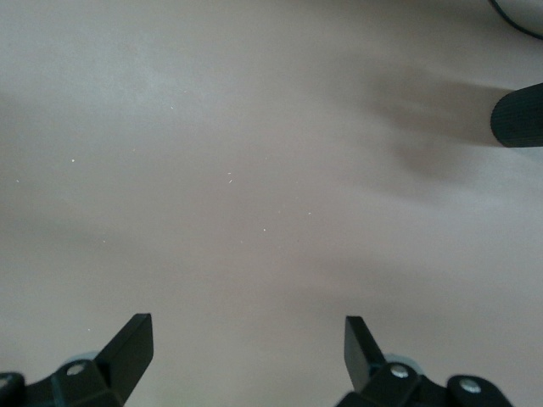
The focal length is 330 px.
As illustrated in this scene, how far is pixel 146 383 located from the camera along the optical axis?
0.615 meters

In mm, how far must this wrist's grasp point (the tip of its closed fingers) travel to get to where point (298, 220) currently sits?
416

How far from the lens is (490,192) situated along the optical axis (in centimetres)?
57.5

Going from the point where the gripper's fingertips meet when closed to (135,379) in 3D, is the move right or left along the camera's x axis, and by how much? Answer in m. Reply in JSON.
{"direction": "left", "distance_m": 0.045}

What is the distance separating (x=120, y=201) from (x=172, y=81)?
8.74 inches

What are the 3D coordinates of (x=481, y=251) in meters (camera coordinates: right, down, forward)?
(0.376, 0.084, 0.589)

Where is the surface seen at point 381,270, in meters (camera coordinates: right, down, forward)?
(0.194, 0.119, 0.591)

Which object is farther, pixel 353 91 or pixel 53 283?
pixel 53 283

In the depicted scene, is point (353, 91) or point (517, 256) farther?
point (517, 256)

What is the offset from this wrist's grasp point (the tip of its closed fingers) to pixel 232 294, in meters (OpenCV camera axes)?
(-0.063, 0.102, 0.428)

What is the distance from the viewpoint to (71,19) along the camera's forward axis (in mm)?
523

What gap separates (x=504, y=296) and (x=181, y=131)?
0.653 m

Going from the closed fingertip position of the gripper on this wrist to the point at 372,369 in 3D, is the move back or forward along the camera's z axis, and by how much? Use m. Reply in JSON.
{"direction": "back", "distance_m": 0.051}

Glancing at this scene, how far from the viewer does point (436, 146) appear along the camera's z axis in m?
0.562

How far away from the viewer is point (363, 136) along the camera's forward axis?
0.557 meters

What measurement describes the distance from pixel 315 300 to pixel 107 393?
1.735 feet

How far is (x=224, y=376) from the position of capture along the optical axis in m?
0.615

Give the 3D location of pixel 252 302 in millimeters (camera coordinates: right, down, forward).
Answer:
(-39, 177, 595)

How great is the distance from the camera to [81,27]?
52.4cm

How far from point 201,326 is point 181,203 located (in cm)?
22.8

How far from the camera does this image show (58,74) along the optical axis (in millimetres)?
534

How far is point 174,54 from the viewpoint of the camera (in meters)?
0.533

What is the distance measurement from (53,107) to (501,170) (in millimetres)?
773

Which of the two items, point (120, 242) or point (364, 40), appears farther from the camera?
point (120, 242)

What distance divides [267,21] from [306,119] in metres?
0.168
